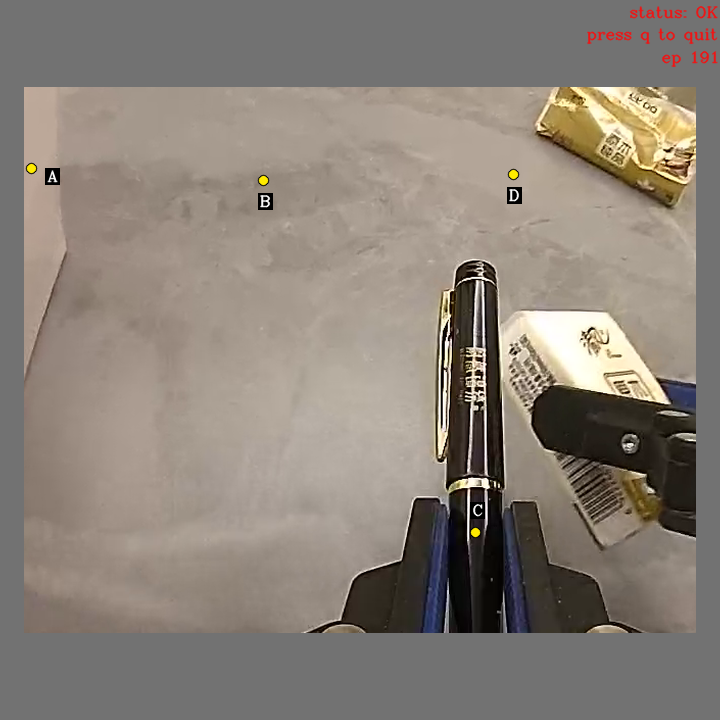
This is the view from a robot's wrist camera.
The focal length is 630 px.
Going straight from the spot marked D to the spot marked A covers 31.5 centimeters.
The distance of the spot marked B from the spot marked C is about 28.0 centimeters.
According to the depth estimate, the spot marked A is 20.5 centimeters from the camera.
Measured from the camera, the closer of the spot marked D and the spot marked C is the spot marked C.
